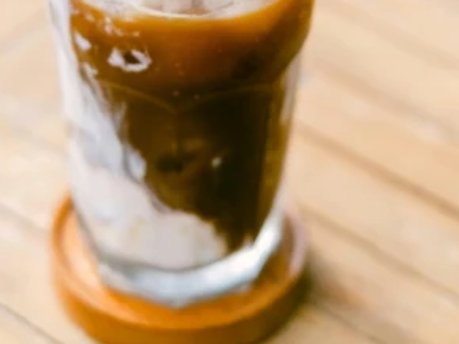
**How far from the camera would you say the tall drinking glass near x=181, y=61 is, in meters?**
Roughly 0.685 m.

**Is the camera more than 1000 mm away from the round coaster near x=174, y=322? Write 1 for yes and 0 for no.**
0

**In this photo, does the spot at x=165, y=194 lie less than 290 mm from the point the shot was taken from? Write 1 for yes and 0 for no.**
0

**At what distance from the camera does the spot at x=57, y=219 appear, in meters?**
0.780 m from the camera.

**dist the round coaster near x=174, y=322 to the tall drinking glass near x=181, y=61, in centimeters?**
They're about 10.1 cm apart.

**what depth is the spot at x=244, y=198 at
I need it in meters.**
The camera is 0.736 m from the spot at x=244, y=198.

